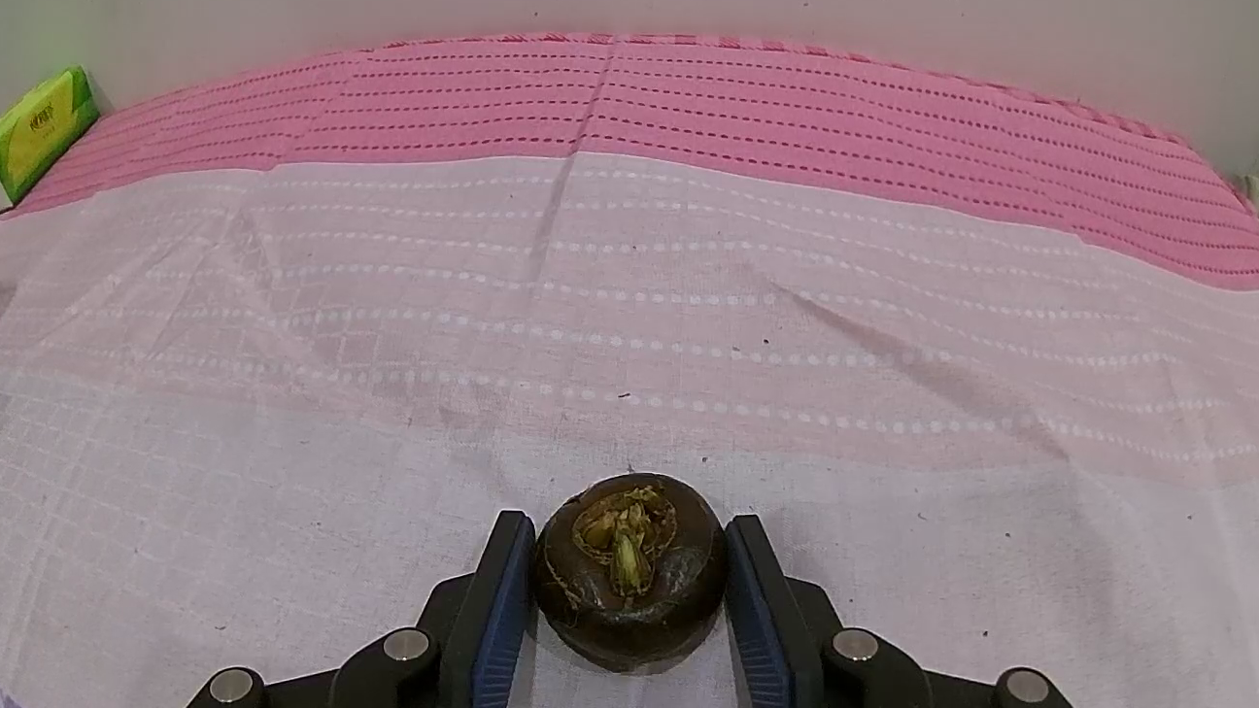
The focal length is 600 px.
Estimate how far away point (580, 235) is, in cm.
19.1
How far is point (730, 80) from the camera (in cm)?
27.3
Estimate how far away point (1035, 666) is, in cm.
10.1
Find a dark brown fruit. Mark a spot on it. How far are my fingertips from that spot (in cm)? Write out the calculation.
Where the fingertips would meet: at (630, 544), depth: about 12.9 cm
Dark brown fruit: at (630, 556), depth: about 10.2 cm
Ahead = object depth - fingertip depth = 10.2 - 12.9 = -2.7 cm
Right of the fingertips: about 0.0 cm
Down from the fingertips: about -0.5 cm
Distance = sqrt(ahead^2 + right^2 + down^2) = sqrt((-2.7)^2 + 0.0^2 + (-0.5)^2) = 2.7 cm
